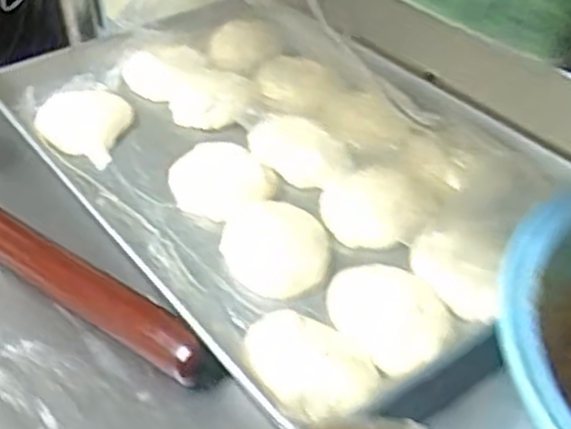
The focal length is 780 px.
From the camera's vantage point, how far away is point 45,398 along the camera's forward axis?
58.7 cm

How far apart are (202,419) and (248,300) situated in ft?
0.418

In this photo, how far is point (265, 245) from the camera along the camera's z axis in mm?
717

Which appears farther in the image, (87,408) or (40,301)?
(40,301)

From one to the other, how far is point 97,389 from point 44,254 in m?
0.133

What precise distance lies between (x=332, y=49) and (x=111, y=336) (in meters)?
0.458

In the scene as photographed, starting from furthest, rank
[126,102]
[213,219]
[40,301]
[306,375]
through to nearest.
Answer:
[126,102], [213,219], [40,301], [306,375]

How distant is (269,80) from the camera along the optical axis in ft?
2.972

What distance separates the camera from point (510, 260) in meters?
0.513

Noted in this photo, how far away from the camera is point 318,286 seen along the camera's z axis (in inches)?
26.62

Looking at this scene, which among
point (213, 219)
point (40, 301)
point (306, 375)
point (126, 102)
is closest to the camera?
point (306, 375)

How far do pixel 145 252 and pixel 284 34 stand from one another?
416 mm

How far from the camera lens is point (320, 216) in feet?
2.483

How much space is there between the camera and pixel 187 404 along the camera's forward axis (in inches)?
23.05

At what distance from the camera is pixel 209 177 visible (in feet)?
2.582

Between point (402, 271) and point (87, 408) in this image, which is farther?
point (402, 271)

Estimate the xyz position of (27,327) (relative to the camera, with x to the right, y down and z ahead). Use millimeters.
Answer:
(-215, 94, 640)

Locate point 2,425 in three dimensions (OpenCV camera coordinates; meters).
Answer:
(-0.211, 0.157, 0.570)

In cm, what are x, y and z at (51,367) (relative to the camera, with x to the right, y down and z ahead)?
(-18.6, 12.2, 61.1)

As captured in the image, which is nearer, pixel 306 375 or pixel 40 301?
pixel 306 375

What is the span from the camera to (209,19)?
1019mm

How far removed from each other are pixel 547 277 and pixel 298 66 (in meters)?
0.445

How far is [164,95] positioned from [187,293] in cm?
33.6
